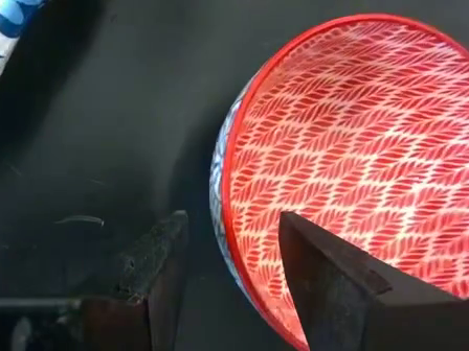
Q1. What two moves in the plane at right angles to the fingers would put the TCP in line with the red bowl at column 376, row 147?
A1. right: 7.2 centimetres, up: 0.8 centimetres

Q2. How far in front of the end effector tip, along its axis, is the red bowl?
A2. about 5.9 centimetres

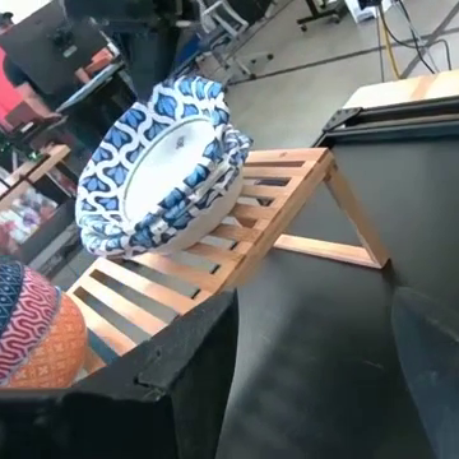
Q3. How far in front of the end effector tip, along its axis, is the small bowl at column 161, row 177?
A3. about 32.4 centimetres

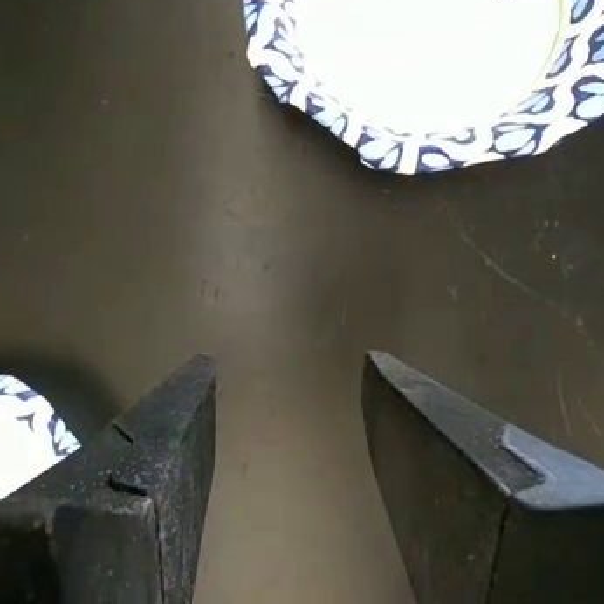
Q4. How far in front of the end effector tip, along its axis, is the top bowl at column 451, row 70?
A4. about 20.5 centimetres

